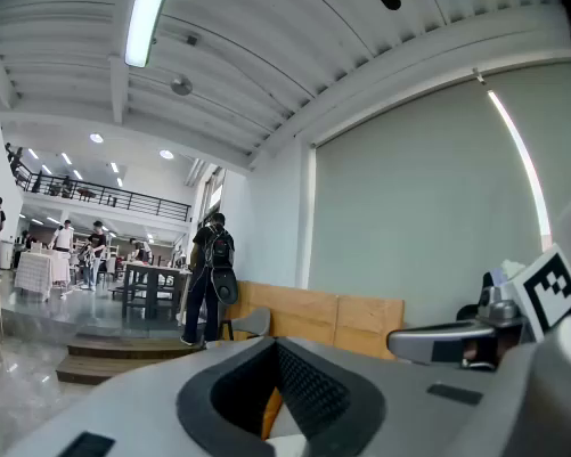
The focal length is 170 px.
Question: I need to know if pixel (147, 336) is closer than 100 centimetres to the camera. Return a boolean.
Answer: False

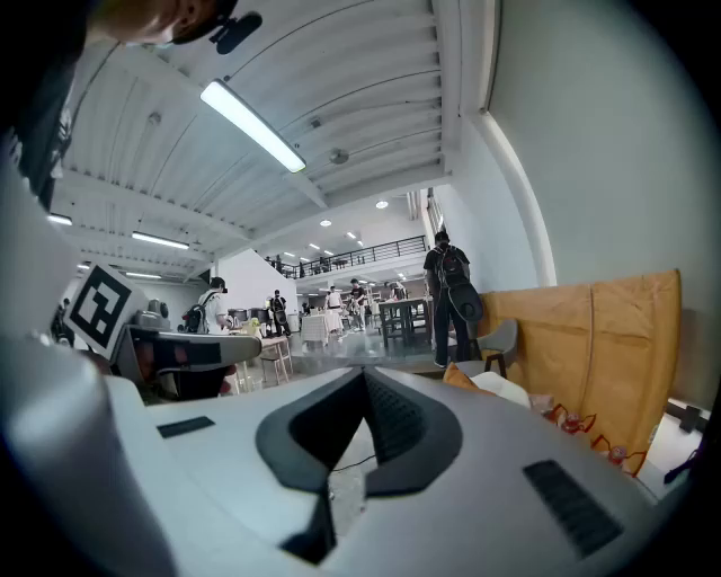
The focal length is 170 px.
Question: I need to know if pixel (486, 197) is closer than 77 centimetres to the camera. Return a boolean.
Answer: False

